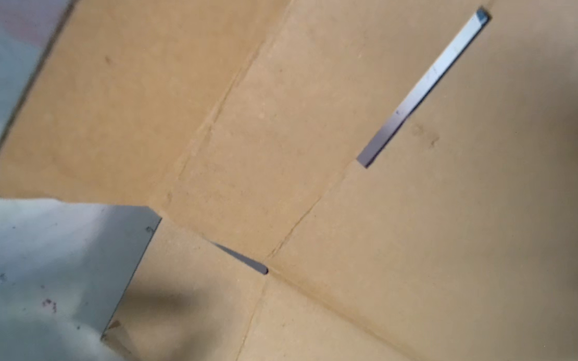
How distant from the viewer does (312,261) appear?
0.139 m

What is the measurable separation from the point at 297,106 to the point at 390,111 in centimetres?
3.2

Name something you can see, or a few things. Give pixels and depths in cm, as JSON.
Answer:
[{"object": "cardboard", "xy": [444, 208], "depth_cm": 14.3}]

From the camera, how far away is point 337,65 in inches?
4.11

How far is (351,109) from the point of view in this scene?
0.371 feet

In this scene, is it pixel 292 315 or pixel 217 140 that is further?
pixel 292 315

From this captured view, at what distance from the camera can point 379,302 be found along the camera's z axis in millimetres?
158

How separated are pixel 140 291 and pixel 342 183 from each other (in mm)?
78

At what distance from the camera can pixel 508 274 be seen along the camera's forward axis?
0.169m

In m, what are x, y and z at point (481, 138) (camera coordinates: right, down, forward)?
(0.065, -0.013, 0.135)

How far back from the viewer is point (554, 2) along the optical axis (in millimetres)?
121

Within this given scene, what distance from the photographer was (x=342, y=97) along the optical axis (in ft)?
0.361

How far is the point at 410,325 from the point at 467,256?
1.54 inches

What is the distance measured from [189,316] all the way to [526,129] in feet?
0.438

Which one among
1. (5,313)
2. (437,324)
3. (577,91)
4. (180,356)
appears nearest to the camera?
(5,313)

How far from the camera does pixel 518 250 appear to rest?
16.4 centimetres

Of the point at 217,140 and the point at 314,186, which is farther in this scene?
the point at 314,186

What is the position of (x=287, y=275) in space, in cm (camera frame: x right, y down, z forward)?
(-0.2, 3.6, 14.1)
